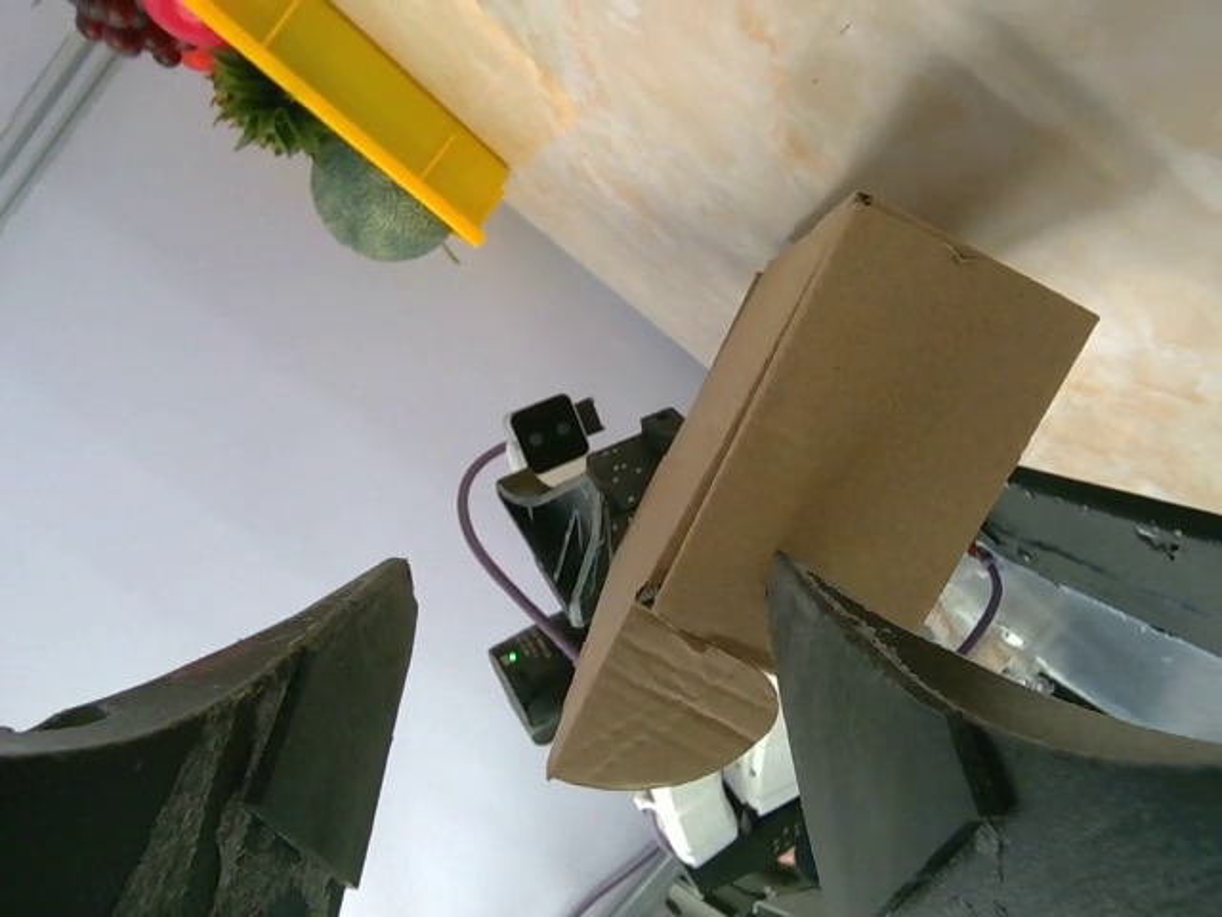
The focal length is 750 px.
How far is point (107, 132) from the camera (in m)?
0.730
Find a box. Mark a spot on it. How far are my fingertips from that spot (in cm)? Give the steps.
Where the fingertips would meet: pixel (592, 566), depth ≈ 14.9 cm
Box: pixel (888, 371), depth ≈ 14.4 cm
Forward = object depth - fingertip depth = 14.4 - 14.9 = -0.5 cm
Right of the fingertips ≈ 5.7 cm
Down from the fingertips ≈ -3.8 cm
Total distance = sqrt(forward^2 + right^2 + down^2) = sqrt((-0.5)^2 + 5.7^2 + (-3.8)^2) = 6.9 cm
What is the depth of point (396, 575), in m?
0.129
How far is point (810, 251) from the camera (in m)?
0.159
